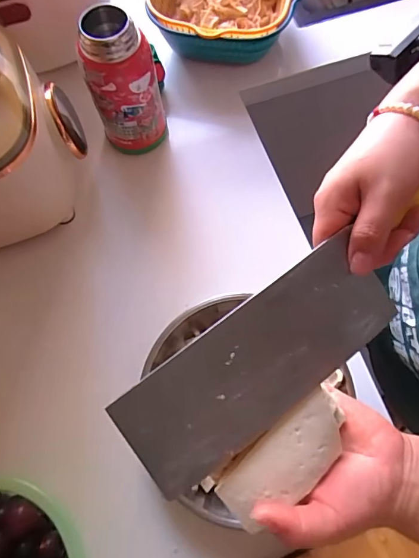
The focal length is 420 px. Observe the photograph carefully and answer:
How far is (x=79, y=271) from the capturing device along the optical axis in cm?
69.8

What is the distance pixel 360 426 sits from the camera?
12.37 inches

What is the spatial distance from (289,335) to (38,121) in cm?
33.7

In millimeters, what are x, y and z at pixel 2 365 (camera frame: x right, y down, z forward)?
(-333, 136, 692)

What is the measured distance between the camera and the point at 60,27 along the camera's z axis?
0.517 meters

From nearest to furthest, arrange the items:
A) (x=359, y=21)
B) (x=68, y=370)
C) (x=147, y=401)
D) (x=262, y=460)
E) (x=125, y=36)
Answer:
(x=147, y=401)
(x=262, y=460)
(x=125, y=36)
(x=359, y=21)
(x=68, y=370)

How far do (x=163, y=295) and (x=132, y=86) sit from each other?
0.393 metres

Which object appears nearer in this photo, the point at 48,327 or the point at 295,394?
the point at 295,394

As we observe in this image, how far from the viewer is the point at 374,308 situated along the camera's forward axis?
0.306m

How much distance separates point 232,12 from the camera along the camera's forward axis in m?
0.580

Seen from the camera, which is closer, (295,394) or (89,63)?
(295,394)

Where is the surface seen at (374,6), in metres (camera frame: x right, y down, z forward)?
(0.267, -0.444, 0.627)

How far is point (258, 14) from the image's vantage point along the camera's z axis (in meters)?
0.581

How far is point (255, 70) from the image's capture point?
59.7 cm

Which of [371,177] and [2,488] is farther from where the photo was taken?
[2,488]

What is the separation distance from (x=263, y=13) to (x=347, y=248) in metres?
0.470

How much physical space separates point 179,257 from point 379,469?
0.480 metres

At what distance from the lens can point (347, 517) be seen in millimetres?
279

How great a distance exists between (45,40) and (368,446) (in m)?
0.590

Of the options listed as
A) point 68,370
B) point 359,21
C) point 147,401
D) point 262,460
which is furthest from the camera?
point 68,370

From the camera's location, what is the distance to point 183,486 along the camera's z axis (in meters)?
0.275

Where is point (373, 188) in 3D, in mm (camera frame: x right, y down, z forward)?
(112, -63, 277)

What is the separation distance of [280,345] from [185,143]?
0.381 meters
